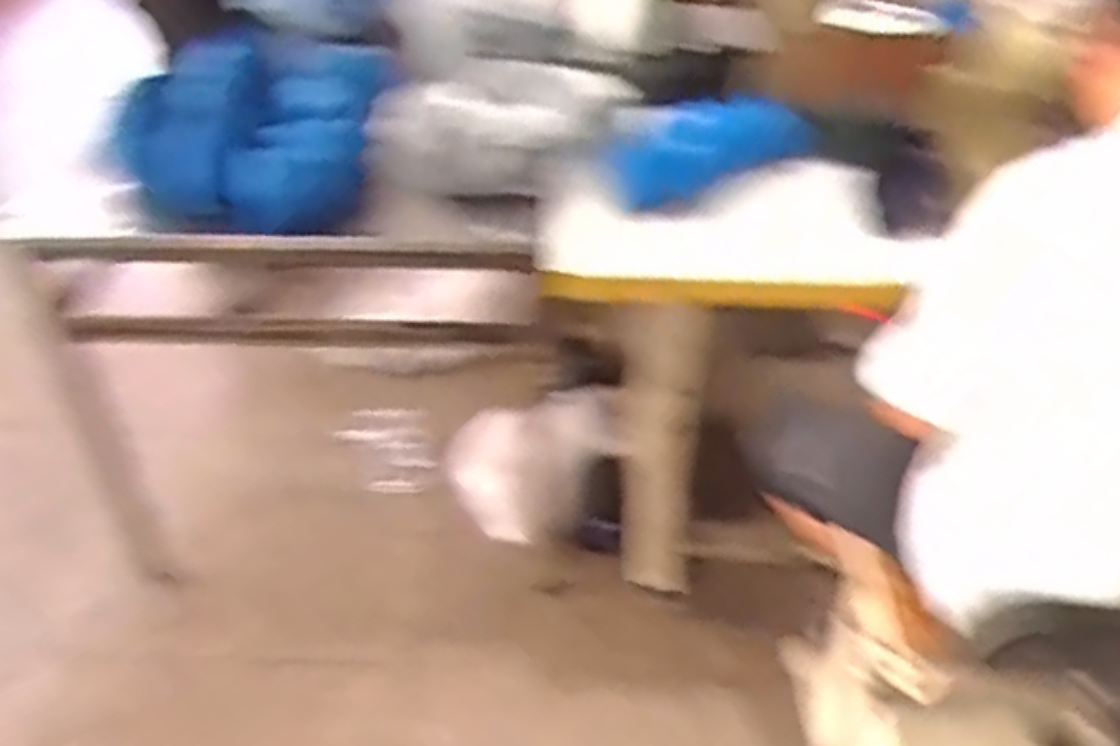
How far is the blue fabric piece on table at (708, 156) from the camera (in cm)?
157.1
